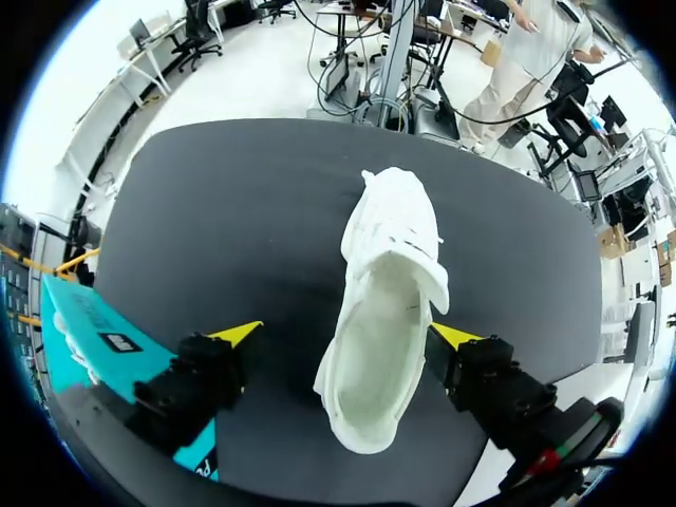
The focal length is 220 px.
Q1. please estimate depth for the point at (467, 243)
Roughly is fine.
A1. ~0.27 meters

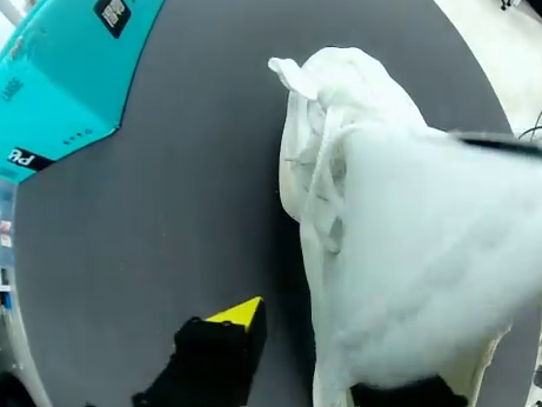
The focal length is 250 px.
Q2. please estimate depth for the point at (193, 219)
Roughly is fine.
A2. ~0.19 meters

